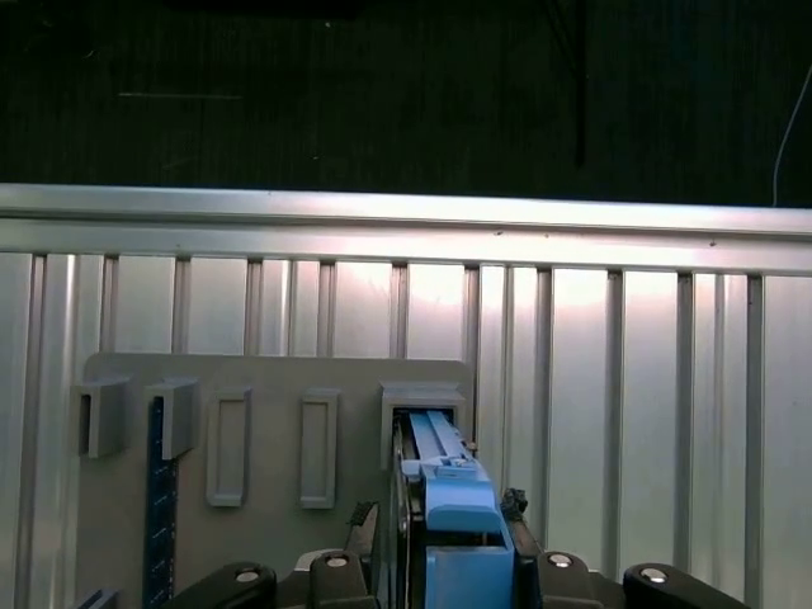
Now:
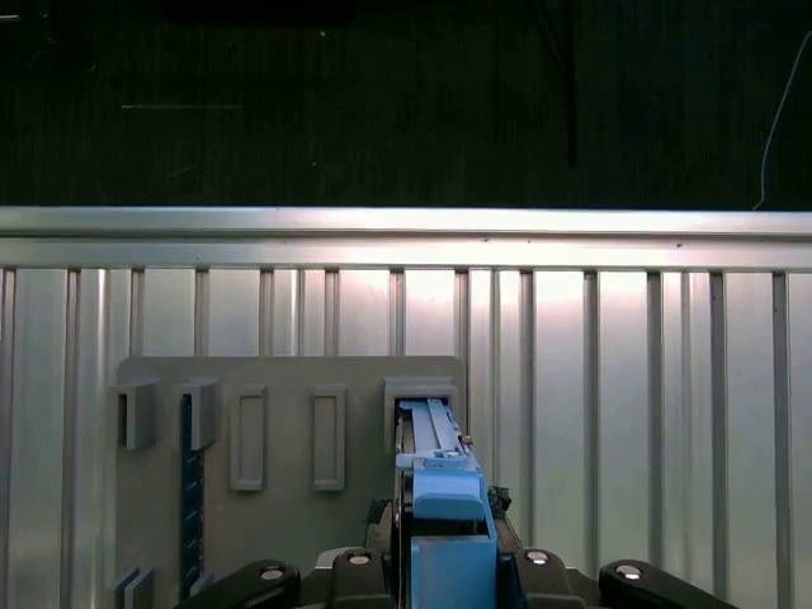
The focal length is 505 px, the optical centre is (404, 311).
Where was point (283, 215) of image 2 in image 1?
[275, 199]
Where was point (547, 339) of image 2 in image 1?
[565, 342]
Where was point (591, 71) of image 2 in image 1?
[602, 70]
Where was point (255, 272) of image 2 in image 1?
[242, 262]
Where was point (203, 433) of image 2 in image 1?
[176, 440]
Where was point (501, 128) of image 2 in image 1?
[509, 126]
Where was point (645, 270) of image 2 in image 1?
[675, 271]
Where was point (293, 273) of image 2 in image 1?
[285, 264]
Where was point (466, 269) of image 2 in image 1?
[477, 265]
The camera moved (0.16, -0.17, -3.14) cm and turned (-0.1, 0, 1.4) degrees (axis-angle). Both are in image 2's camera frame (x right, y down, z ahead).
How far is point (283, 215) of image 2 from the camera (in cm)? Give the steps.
In image 1: (275, 199)
Lens distortion: small
With the camera's turn undone = (275, 199) rotated by (0.1, 0, -1.4) degrees = (272, 201)
Disparity in y = 201 - 215 = -14 px
Pixels from centre = 201 - 311 = -110 px
Depth = (focal length × move down - pixels from centre × move ahead) / disparity = (505 × (-0.17) - (-110) × (-3.14)) / (-14) = (-85.85 - 345.4) / (-14) = -431.25 / (-14) = 30.8 cm
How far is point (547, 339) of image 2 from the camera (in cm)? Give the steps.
In image 1: (565, 342)
Lens distortion: small
With the camera's turn undone = (565, 342) rotated by (0.1, 0, -1.4) degrees = (566, 337)
Disparity in x = 566 - 547 = 19 px
Pixels from centre = 566 - 404 = 162 px
Depth = (focal length × move right - pixels from centre × move ahead) / disparity = (505 × 0.16 - 162 × (-3.14)) / 19 = (80.8 - (-508.68)) / 19 = 589.48 / 19 = 31.0 cm
